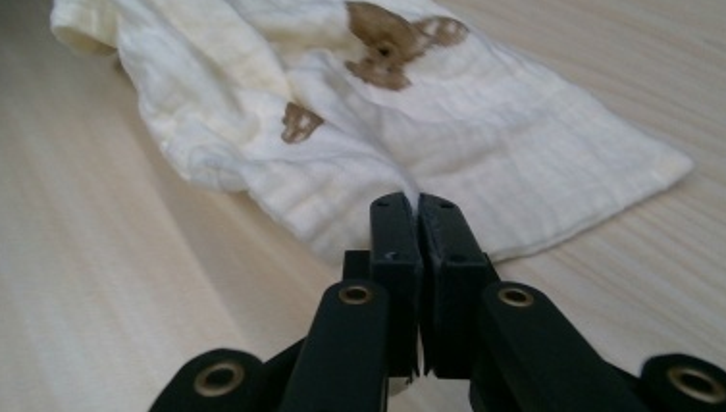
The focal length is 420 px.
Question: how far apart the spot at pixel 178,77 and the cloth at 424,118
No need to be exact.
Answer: 0.11m

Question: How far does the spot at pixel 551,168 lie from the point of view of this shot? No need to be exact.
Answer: 0.18m

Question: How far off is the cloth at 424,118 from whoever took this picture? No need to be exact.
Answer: 0.20m

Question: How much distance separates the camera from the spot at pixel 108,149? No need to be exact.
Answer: 0.20m

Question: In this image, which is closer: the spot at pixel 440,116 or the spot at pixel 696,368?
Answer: The spot at pixel 696,368

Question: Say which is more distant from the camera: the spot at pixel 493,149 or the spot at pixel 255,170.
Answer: The spot at pixel 493,149

